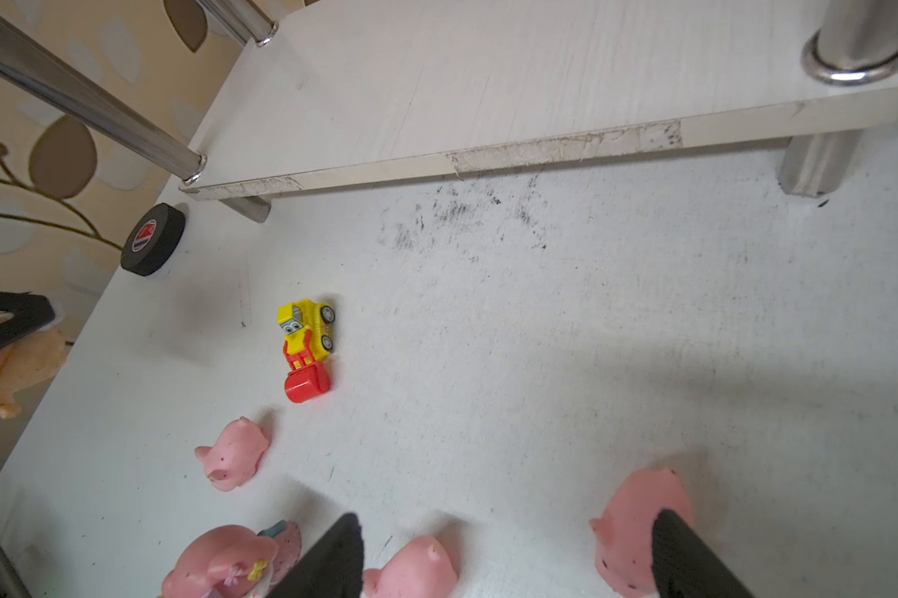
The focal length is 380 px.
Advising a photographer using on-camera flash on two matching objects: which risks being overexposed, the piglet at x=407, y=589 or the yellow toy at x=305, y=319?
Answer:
The piglet
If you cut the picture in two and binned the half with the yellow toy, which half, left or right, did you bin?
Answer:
Left
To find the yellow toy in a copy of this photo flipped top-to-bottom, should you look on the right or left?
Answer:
Left
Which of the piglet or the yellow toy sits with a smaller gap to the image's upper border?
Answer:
The yellow toy
